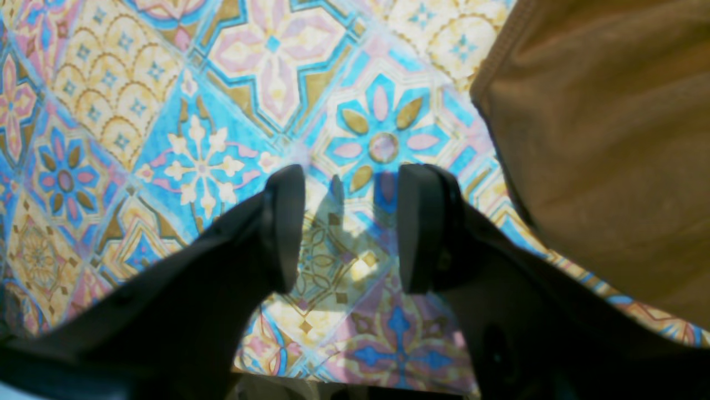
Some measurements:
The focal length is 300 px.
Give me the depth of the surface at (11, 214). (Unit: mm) 248 millimeters.
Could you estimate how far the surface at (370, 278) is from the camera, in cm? 18.5 centimeters.
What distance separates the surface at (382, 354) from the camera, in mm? 193 millimeters.
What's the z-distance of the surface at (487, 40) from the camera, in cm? 14.7 centimeters.
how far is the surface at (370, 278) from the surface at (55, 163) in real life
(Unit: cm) 25.4 centimeters.
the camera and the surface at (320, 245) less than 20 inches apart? Yes.
